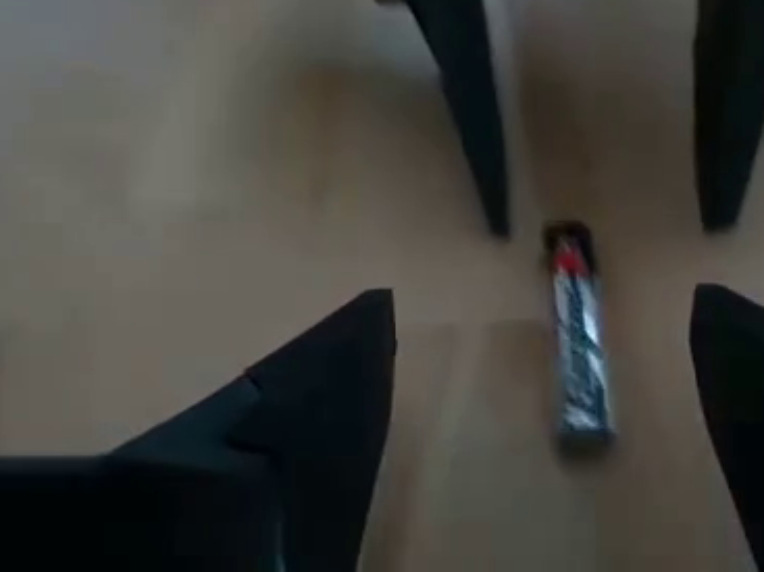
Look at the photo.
### Which way should you move, and how far in each direction, so you point directly at the silvery battery located at (x=583, y=429)?
0.8 cm right / 1.7 cm down

### How far off is the silvery battery located at (x=583, y=429) from whoever took this picture?
(a) 11.0 cm
(b) 43.4 cm
(c) 21.8 cm
(d) 86.3 cm
a

